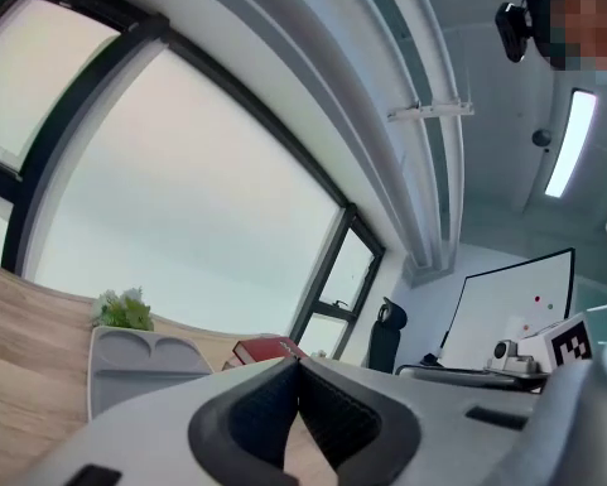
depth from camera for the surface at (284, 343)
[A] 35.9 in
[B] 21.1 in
[B] 21.1 in

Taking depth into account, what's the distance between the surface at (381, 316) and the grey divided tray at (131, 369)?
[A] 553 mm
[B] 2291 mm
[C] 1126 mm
[C] 1126 mm

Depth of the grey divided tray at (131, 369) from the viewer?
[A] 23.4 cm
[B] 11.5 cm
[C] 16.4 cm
[C] 16.4 cm

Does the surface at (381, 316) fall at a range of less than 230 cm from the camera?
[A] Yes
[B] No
[A] Yes

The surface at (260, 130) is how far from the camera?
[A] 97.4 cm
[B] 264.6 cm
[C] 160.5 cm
[A] 97.4 cm

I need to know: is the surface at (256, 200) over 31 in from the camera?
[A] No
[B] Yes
[B] Yes

